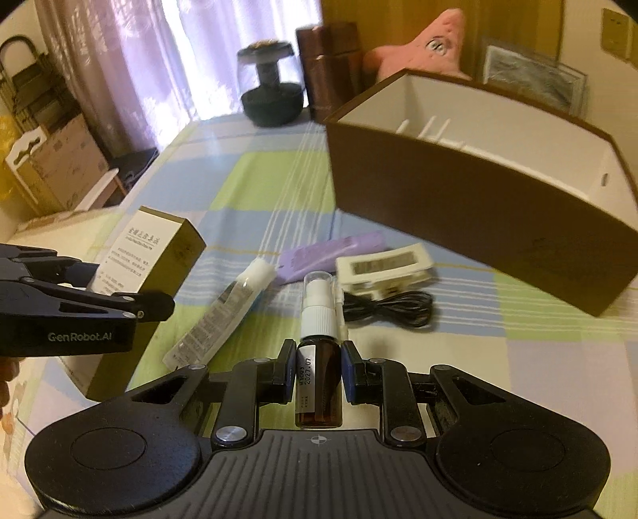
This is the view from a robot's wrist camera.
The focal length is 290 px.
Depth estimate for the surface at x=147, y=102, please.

Around 131.0 cm.

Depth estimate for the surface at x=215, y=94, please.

Around 129.7 cm.

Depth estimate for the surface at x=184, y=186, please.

Around 43.3 cm.

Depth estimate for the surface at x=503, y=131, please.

Around 34.8 cm.

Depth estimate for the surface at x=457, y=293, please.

Around 26.2 cm.

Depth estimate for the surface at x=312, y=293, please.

Around 15.5 cm.

